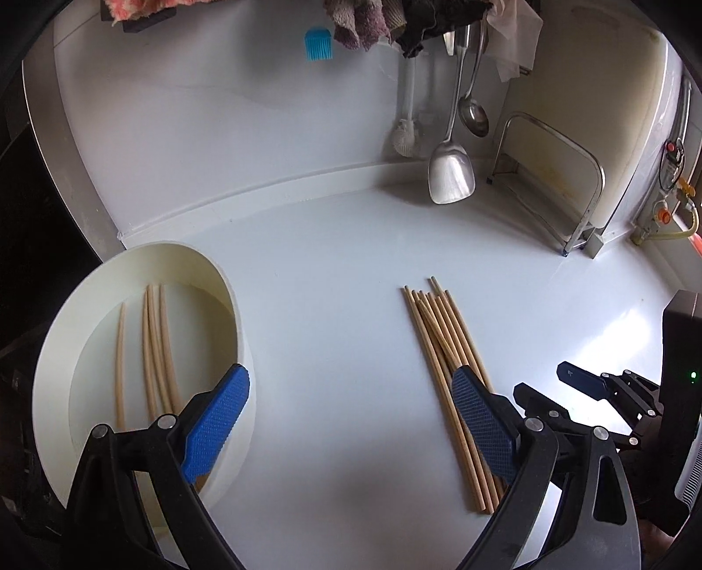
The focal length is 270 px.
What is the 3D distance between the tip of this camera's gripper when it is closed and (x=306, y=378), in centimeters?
11.2

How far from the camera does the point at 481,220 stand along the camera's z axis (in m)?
0.37

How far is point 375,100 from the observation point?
0.31 meters

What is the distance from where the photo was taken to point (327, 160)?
365 millimetres

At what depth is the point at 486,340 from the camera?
0.25m

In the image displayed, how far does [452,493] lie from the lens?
0.532 feet

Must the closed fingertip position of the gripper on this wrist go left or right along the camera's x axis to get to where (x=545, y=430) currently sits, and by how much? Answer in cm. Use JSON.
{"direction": "right", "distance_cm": 6.2}

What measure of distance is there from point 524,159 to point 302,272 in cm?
42.3

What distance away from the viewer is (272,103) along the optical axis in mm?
271

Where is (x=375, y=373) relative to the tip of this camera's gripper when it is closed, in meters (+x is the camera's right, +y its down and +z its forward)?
(0.022, 0.036, 0.100)

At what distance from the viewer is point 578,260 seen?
324mm

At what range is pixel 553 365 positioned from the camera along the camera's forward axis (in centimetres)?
22.6

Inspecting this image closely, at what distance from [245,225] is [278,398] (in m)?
0.25

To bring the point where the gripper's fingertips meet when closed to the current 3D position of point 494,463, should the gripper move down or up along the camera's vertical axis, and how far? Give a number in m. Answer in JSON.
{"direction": "down", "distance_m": 0.022}

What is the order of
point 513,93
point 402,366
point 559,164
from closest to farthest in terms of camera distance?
point 402,366, point 559,164, point 513,93

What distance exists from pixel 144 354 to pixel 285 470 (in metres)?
0.17

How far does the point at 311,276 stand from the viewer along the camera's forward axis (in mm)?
300

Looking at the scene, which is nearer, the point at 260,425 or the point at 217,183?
the point at 260,425

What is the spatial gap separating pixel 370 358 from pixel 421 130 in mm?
351

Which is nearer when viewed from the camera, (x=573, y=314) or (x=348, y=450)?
(x=348, y=450)

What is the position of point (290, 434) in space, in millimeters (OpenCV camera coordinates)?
(-50, 116, 196)

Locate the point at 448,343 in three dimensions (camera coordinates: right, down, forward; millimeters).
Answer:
(92, 48, 241)

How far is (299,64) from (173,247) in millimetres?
264

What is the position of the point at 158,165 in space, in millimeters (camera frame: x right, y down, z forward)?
(-262, -173, 266)

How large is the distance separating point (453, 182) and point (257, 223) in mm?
290

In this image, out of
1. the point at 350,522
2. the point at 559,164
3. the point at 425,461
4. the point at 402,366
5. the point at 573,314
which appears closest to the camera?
the point at 350,522
